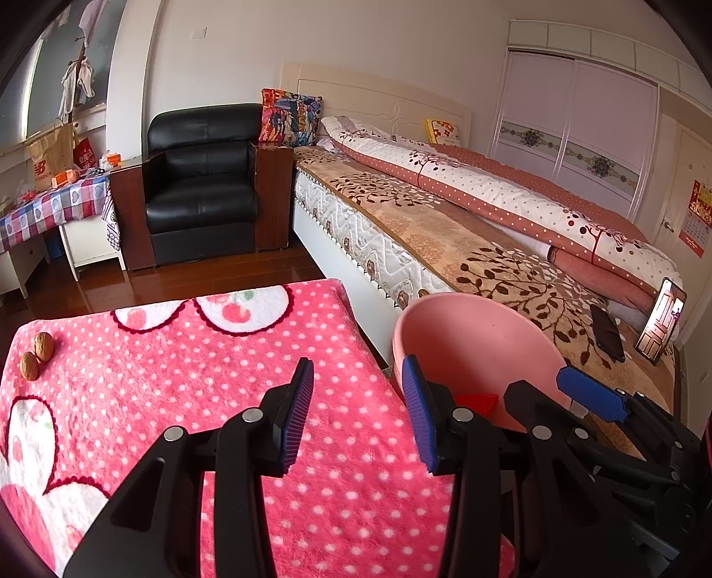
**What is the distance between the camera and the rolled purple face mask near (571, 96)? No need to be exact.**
I don't see the rolled purple face mask anywhere in the frame.

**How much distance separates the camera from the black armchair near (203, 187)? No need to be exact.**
roughly 110 centimeters

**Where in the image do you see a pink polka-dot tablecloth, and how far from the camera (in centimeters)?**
(178, 383), 21 centimeters

